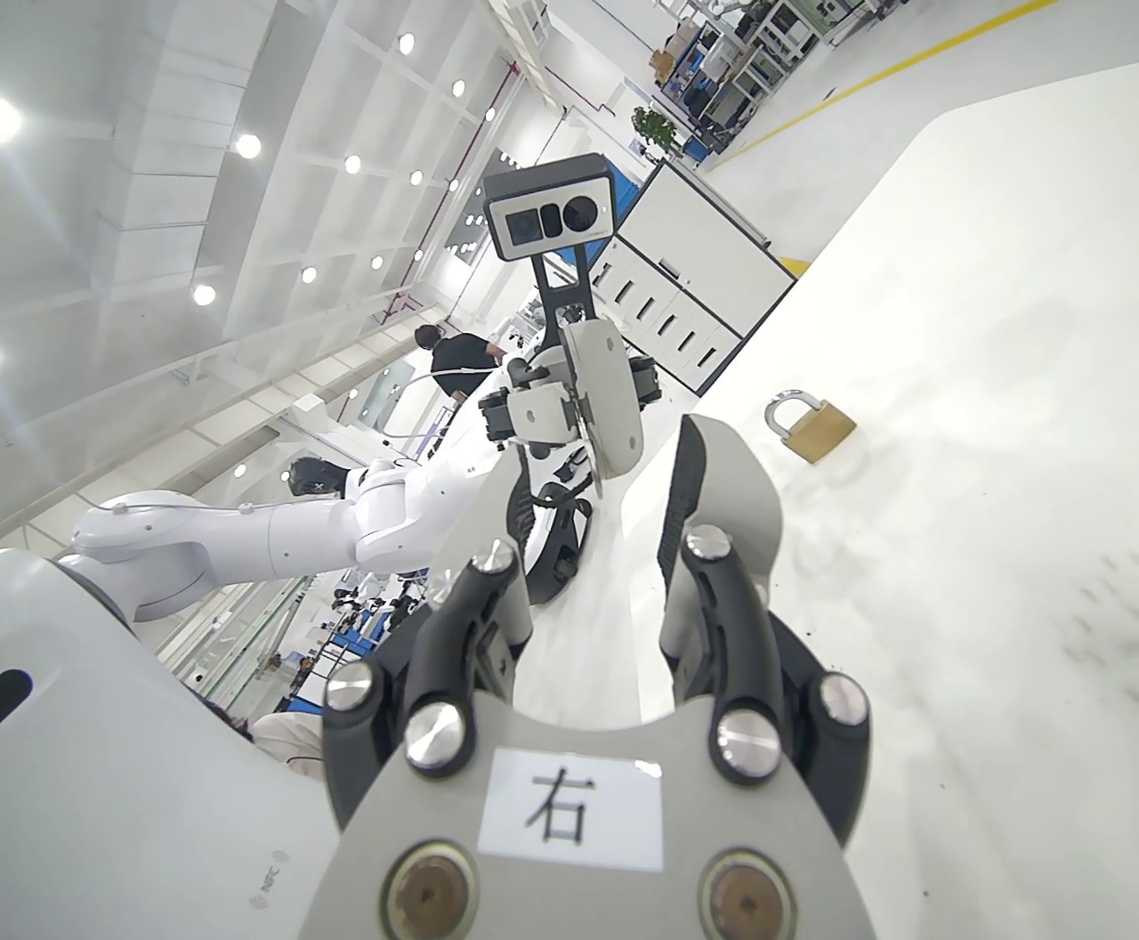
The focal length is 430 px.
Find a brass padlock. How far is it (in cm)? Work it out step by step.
Location: (824, 425)
Edges: (787, 447), (823, 400)
Size in pixels = sqrt((823 - 787)^2 + (447 - 400)^2) = 59 px
Physical size: about 4.1 cm
Distance from the camera = focal length * physical size / size in pixels = 430 * 4.1 / 59 = 29.9 cm
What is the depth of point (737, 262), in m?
1.893
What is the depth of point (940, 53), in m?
2.085
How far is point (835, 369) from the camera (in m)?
0.363
